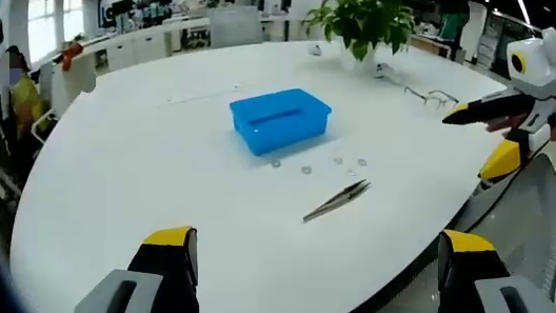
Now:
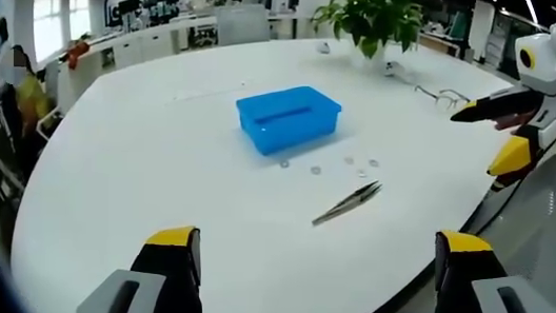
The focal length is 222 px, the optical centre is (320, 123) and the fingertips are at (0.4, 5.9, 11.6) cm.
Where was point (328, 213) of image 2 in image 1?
[317, 210]
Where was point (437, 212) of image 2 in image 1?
[425, 211]
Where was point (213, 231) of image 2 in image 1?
[208, 229]
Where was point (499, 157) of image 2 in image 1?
[490, 161]
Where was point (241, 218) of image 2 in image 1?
[235, 217]
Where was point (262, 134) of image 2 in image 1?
[255, 135]
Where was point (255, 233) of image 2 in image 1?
[248, 231]
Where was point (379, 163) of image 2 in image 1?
[367, 162]
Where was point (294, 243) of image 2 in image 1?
[285, 240]
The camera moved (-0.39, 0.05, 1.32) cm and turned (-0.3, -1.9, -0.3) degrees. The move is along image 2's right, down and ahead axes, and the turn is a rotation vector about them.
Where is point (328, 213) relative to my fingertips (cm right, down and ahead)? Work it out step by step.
Same point in image 1: (317, 210)
Lens distortion: small
With the camera's turn undone = (317, 210) rotated by (0.3, 1.9, 0.3) degrees = (324, 209)
Parallax in x = 324 − 328 = -4 px, too small to triangulate
Depth ≈ 27.0 cm
Right of the camera ≈ 1.0 cm
Down from the camera ≈ 11.6 cm
Offset = (right, down, depth) − fingertips = (1.0, 11.6, 27.0) − (0.4, 5.9, 11.6) = (0.6, 5.7, 15.4) cm
Would the fingertips close on that exact spot? no
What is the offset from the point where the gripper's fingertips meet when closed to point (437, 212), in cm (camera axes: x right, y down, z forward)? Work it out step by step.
Same point in image 1: (425, 211)
Lens distortion: too large to triangulate
Depth ≈ 27.4 cm
Right of the camera ≈ 17.1 cm
Down from the camera ≈ 13.0 cm
Offset = (right, down, depth) − fingertips = (17.1, 13.0, 27.4) − (0.4, 5.9, 11.6) = (16.7, 7.1, 15.8) cm
Would the fingertips close on that exact spot? no
